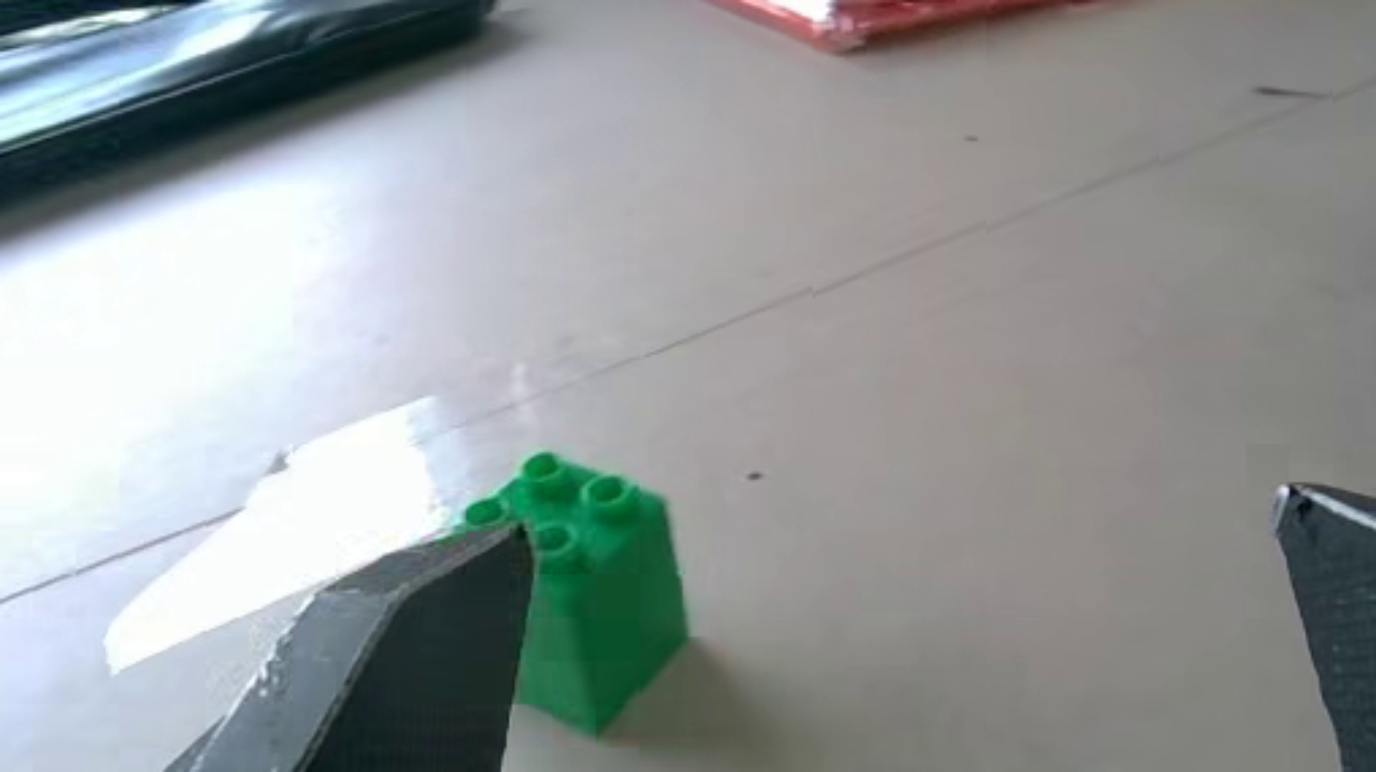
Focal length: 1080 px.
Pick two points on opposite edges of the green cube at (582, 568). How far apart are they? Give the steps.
Real span ≈ 5.0 cm
Opposite edges: (548, 453), (624, 707)
Span in pixels = √((624 − 548)² + (707 − 453)²) = 265 px
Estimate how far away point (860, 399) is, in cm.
28.3
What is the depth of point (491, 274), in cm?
35.4
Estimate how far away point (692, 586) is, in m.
0.23
